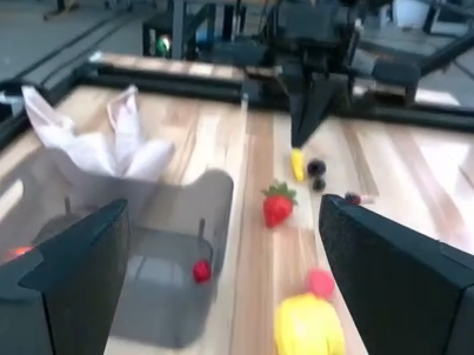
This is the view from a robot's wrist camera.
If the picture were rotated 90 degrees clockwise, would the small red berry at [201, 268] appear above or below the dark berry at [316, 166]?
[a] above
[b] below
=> a
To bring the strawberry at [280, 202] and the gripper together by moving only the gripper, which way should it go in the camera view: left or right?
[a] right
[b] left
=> a
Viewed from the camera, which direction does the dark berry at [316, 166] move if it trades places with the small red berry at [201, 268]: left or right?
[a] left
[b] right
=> a
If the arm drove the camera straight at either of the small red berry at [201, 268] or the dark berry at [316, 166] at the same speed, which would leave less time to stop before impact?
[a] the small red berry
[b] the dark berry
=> a
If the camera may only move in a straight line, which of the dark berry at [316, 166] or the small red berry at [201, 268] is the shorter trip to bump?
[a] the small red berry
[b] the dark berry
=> a
